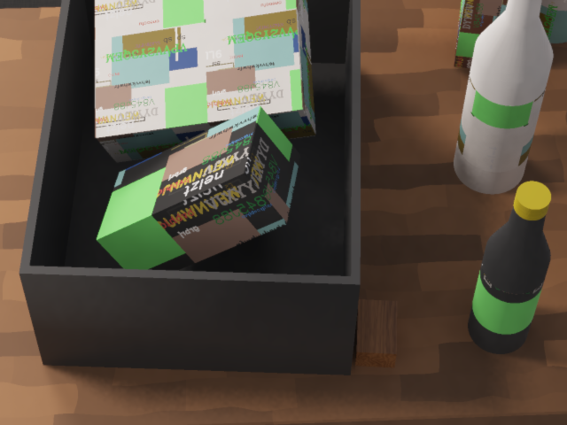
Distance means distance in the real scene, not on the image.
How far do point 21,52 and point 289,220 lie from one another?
1.241ft

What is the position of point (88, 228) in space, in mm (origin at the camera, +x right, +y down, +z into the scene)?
(-202, 17, 1504)

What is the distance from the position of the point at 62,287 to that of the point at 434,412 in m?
0.377

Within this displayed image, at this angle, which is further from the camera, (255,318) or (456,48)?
(456,48)

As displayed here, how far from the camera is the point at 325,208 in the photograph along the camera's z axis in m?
1.522

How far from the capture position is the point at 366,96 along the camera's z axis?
161.0cm

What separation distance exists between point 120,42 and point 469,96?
350 millimetres

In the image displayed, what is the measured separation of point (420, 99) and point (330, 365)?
360 millimetres

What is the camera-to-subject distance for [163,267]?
53.66 inches

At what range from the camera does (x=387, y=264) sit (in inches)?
58.56

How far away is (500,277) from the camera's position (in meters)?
1.323

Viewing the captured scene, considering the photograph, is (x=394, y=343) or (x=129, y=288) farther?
(x=394, y=343)

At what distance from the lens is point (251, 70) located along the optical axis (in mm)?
1384

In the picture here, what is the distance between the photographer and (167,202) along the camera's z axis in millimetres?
1319

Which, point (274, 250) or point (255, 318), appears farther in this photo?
point (274, 250)

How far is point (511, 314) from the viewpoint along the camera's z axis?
1.366 meters

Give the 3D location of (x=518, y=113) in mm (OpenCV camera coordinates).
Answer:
(231, -97, 1426)

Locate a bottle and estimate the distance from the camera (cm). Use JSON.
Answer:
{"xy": [512, 274], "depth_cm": 131.3}
